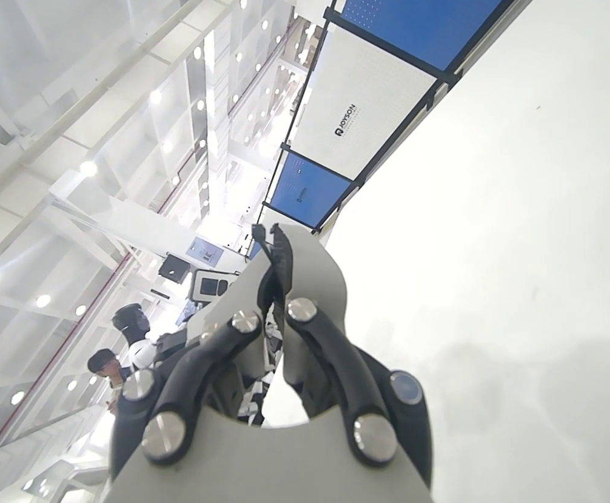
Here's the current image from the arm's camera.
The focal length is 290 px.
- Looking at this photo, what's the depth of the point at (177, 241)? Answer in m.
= 5.758
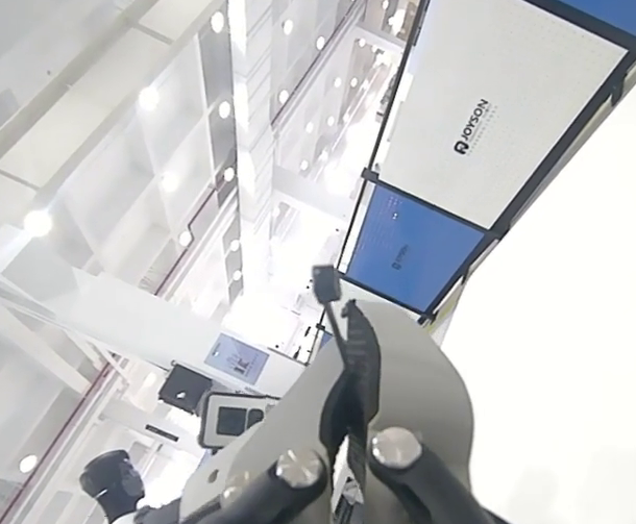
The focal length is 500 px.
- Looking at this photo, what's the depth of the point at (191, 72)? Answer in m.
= 8.543
